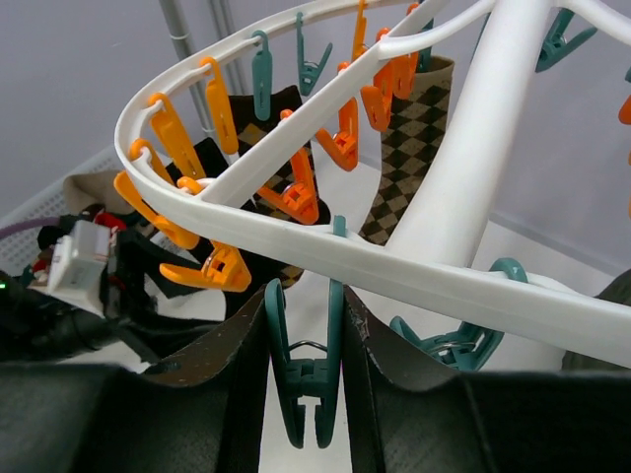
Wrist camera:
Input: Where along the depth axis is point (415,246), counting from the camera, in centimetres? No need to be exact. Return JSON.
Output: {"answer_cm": 13}
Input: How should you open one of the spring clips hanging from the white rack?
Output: Squeeze its two handle ends together.
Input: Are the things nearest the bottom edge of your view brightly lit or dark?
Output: Mostly dark.
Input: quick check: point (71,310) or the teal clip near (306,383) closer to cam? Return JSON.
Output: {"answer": "teal clip near (306,383)"}
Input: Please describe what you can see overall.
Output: A white plastic hanging rack with orange and teal clips fills much of the view, and some checkered brown and black fabric items hang from it. Dark gripper fingers reach in from the bottom, close to a teal clip. Behind the rack are a pale wall, another dark and white device on the left, and what looks like a white basket with clothes in it.
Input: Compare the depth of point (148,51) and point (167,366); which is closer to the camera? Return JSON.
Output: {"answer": "point (167,366)"}
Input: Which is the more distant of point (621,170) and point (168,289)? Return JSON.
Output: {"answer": "point (621,170)"}
